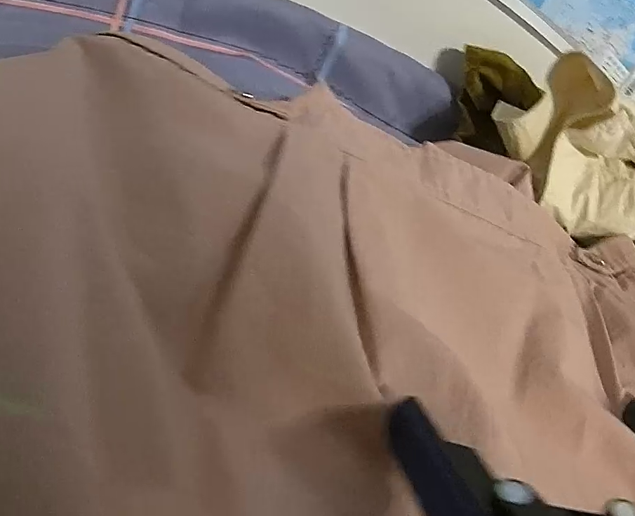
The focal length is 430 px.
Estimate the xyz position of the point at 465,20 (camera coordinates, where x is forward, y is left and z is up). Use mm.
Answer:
(318, -135, 205)

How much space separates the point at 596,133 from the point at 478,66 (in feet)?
0.375

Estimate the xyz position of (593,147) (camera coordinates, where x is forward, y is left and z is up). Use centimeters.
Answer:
(27.6, -21.6, 8.7)

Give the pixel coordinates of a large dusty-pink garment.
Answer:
(105, 266)

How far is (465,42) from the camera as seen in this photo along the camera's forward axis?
333 millimetres

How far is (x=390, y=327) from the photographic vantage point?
13.4 cm

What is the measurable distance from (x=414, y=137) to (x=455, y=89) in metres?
0.061

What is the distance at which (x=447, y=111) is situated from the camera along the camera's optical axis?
36.1cm

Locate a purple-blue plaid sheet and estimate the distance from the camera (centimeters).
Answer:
(35, 13), 23.3 centimeters

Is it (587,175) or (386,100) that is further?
(386,100)

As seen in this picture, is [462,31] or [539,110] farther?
[462,31]

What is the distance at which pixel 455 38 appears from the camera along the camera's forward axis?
331 mm

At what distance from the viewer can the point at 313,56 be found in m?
0.325

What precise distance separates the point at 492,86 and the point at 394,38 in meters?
0.091

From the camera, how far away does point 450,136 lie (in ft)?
1.221

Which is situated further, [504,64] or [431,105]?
[431,105]

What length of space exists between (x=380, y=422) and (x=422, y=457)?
0.019m

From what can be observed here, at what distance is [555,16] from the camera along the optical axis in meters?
0.304

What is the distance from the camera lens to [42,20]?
229 millimetres
